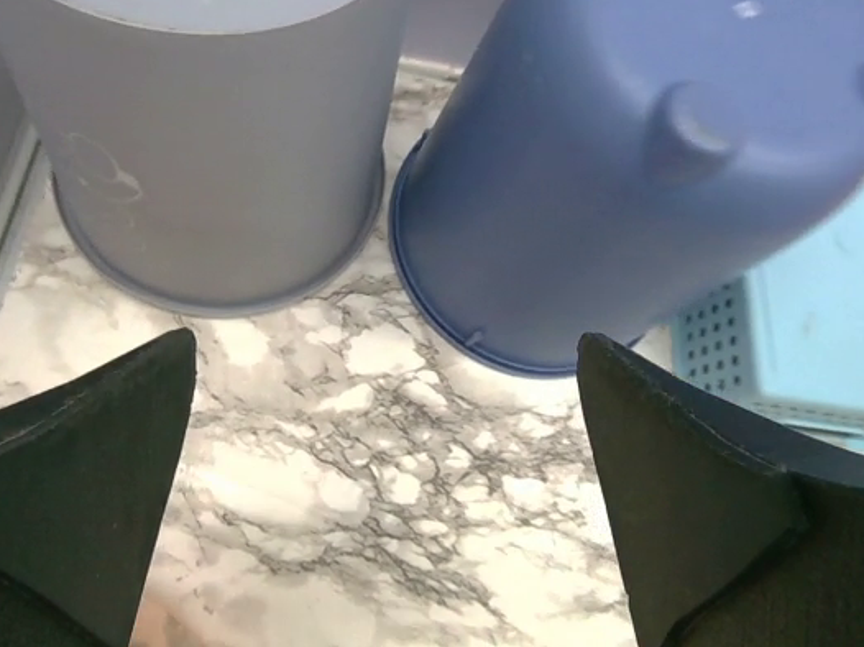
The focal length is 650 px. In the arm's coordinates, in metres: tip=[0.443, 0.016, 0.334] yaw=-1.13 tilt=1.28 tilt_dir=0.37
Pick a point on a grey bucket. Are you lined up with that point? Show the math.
Grey bucket: pixel (196, 18)
Spot straight below the gripper: (297, 470)
Error right in the picture ≈ -0.060 m
Error up in the picture ≈ 0.121 m
Picture right, in the arm's axes = (cos(yaw), sin(yaw)) = (cos(-1.13), sin(-1.13)) = (0.427, -0.904)
Picture up, in the arm's axes = (-sin(yaw), cos(yaw)) = (0.904, 0.427)
Move = error right · picture right + error up · picture up = -0.060 · (0.427, -0.904) + 0.121 · (0.904, 0.427) = (0.084, 0.106) m
New position = tip + move = (0.443, 0.016) + (0.084, 0.106) = (0.527, 0.122) m
Distance to move = √(0.084² + 0.106²) = 0.135 m
Lined up (within 0.02 m)? 0.135 ≥ 0.02, so no
